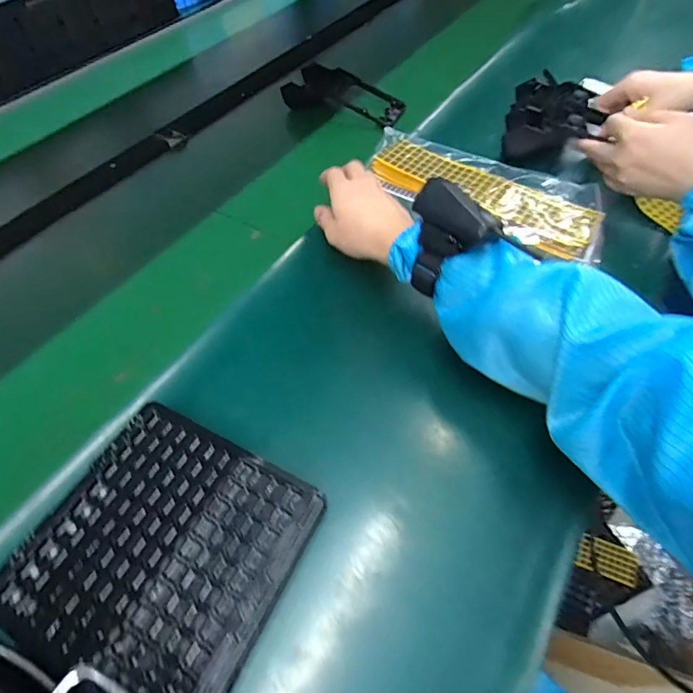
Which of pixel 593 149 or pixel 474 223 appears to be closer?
pixel 474 223

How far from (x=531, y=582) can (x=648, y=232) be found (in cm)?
40.5

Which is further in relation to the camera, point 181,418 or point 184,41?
point 184,41

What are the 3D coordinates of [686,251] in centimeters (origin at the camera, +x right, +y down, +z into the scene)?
(33.4, -9.3, 44.2)

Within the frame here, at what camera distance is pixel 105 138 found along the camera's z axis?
3.373 ft

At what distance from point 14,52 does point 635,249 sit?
100.1cm

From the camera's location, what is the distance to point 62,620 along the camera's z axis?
0.276 m

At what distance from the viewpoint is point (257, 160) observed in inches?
30.31

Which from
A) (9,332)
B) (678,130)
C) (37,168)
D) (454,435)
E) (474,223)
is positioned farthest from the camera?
(37,168)

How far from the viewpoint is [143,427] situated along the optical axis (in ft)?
1.136

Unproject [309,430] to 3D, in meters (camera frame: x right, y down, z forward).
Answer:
(-0.032, 0.073, 0.390)

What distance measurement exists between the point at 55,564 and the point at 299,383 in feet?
0.706

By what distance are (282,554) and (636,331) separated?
0.261 m

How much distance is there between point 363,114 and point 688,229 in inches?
17.40

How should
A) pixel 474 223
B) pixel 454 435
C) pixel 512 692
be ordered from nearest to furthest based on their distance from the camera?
pixel 512 692, pixel 474 223, pixel 454 435

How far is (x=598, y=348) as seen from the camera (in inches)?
10.90

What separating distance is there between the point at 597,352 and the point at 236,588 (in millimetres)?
268

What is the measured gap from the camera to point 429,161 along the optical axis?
22.08 inches

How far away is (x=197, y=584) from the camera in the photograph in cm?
28.5

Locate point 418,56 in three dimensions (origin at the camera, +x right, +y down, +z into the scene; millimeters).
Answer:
(146, -589, 911)

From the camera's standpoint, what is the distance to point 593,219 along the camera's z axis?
0.490 metres

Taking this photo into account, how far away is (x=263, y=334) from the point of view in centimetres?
41.9

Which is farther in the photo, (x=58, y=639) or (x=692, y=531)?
(x=58, y=639)
